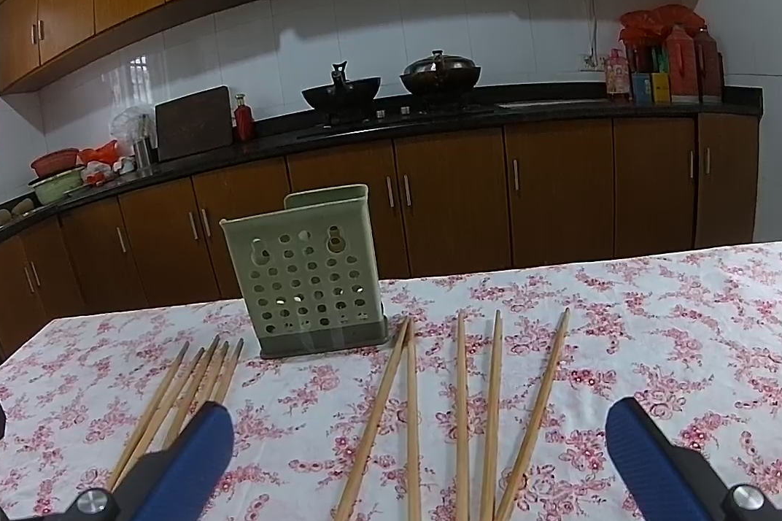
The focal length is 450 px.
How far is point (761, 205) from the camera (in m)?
1.490
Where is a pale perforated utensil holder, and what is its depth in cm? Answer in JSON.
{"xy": [304, 261], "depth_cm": 37.7}
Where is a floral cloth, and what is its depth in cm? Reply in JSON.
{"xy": [761, 360], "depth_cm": 30.0}
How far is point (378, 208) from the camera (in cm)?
151.4
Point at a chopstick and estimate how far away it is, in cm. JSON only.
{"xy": [349, 498], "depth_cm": 24.4}
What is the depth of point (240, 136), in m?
1.846
